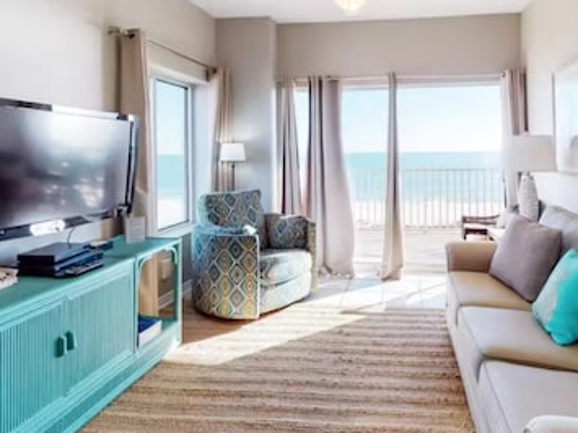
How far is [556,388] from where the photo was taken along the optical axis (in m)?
1.62

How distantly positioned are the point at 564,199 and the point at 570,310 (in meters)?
1.83

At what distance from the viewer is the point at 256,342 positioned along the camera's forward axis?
3.40m

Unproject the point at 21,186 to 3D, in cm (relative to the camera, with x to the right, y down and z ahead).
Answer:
(-114, -14, 240)

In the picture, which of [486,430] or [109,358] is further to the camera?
[109,358]

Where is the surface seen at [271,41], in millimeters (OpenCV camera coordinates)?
(-162, -1735, 4953)

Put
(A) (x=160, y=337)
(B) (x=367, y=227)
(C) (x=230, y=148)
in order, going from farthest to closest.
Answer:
(B) (x=367, y=227) → (C) (x=230, y=148) → (A) (x=160, y=337)

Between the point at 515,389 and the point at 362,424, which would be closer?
the point at 515,389

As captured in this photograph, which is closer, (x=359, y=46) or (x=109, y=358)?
(x=109, y=358)

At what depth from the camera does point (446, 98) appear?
16.8ft

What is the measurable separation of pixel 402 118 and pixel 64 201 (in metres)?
3.31

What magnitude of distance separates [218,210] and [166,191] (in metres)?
0.60

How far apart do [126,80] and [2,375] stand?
208 cm

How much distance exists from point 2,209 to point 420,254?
421 cm

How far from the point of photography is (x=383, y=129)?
488 cm

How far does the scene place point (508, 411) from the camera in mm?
1540

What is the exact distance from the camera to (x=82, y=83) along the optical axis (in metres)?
3.21

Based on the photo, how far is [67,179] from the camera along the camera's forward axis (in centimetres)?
264

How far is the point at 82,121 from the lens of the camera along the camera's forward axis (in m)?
2.68

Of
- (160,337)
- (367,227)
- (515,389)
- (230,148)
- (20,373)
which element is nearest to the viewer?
(515,389)

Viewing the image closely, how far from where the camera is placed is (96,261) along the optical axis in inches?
104

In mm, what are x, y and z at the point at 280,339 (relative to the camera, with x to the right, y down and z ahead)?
(-35, 806, 3427)

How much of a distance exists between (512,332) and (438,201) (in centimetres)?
416
